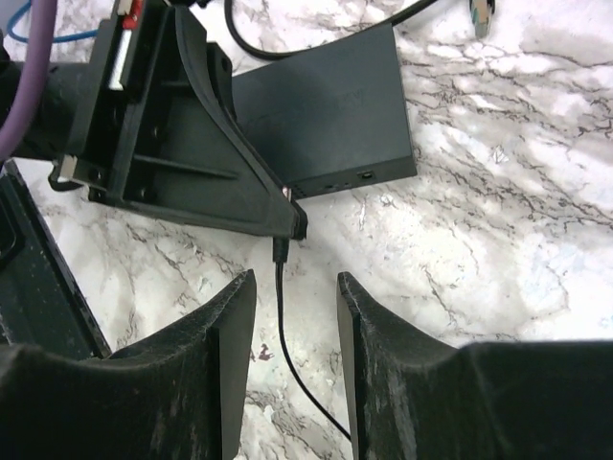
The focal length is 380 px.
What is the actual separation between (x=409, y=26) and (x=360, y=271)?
180 millimetres

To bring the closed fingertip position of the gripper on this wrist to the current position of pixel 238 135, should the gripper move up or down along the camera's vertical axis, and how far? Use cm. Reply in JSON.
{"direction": "up", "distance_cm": 6.4}

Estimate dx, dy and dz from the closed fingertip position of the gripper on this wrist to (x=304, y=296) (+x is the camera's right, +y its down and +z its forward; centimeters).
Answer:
(0.2, 2.0, 8.5)

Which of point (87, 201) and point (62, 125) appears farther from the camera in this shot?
point (87, 201)

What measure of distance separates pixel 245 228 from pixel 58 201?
28.5 centimetres

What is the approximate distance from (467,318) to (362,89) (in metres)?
0.148

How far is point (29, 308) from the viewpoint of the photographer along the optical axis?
12.74 inches

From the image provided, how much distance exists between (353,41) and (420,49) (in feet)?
0.157

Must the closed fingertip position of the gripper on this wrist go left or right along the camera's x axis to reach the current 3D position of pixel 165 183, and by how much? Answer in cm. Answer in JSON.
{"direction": "left", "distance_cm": 6.3}

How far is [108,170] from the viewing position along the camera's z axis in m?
0.170

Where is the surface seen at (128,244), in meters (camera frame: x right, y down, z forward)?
(-0.147, 0.010, 0.304)

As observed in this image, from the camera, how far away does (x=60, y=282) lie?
32.0 cm

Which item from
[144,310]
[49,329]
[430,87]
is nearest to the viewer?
[430,87]

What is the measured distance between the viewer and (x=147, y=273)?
0.942 feet

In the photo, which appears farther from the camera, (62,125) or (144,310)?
(144,310)

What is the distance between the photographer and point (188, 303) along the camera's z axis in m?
0.265

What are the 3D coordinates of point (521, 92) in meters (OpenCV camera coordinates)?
(0.126, -0.084, 0.221)

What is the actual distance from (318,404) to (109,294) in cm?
19.0

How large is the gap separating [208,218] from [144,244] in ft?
0.512

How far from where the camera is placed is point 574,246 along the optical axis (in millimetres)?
188

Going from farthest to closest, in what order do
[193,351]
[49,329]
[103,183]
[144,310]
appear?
[49,329], [144,310], [103,183], [193,351]

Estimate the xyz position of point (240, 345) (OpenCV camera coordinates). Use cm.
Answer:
(-2.1, 3.5, 11.6)

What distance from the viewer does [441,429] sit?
1.57 inches

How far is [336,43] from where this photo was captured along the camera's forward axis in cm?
25.2

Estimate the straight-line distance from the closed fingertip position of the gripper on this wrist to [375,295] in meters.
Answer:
0.083

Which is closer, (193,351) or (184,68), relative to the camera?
(193,351)

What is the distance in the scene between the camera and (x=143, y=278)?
11.33 inches
